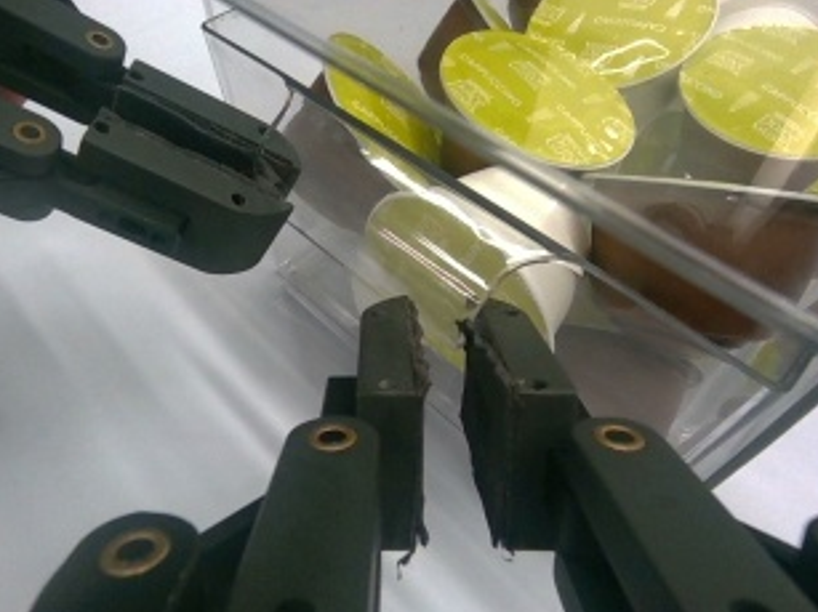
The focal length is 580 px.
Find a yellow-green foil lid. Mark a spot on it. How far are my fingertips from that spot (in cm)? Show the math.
Where the fingertips would meet: at (433, 344), depth ≈ 11.2 cm
Yellow-green foil lid: at (520, 86), depth ≈ 13.9 cm
Forward = object depth − fingertip depth = 13.9 − 11.2 = 2.7 cm
Right of the fingertips ≈ 2.3 cm
Down from the fingertips ≈ -6.0 cm
Total distance = √(forward² + right² + down²) = √(2.7² + 2.3² + (-6.0)²) = 7.0 cm
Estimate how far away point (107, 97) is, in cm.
12.4
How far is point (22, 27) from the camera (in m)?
0.118
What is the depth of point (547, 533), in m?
0.076
